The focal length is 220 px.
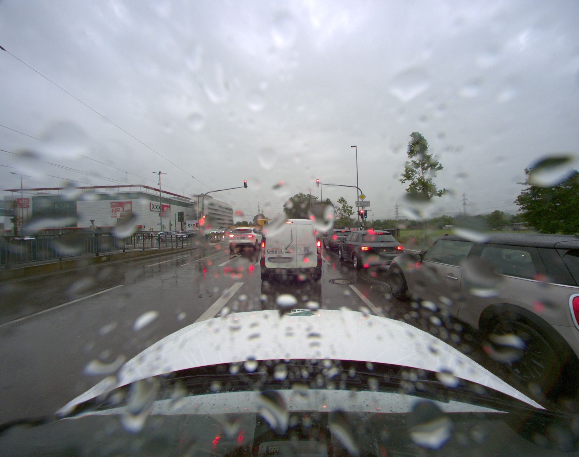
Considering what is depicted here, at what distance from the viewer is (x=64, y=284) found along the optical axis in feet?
25.4

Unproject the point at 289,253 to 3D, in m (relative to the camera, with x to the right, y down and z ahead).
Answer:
(-0.11, 0.71, 5.86)

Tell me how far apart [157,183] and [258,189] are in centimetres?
4953

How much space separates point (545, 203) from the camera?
2817 centimetres

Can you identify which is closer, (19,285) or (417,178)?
(19,285)

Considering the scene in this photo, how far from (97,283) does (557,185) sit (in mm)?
48718

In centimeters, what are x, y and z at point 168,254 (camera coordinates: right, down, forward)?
(-777, 165, 1347)

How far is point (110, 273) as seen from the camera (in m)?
9.81

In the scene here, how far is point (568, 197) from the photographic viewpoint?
26.6 metres

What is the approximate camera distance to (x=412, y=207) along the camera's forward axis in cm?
2145

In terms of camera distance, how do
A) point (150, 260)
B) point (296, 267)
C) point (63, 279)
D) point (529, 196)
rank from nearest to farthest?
point (296, 267) < point (63, 279) < point (150, 260) < point (529, 196)

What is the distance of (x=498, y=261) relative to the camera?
9.37 feet

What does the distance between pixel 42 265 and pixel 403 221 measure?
24.4 metres

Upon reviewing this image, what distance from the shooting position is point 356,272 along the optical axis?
7.38 m

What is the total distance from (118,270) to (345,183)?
20.1 metres

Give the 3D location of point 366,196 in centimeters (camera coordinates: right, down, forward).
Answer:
(773, -321, 2308)

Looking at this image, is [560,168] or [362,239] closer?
[362,239]

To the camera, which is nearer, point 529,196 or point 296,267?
point 296,267

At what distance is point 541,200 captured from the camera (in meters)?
31.1

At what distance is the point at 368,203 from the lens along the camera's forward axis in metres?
23.0

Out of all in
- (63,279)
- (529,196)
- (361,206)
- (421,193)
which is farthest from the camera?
(529,196)

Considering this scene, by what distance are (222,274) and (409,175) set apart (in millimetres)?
15326

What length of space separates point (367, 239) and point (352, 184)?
16907 millimetres
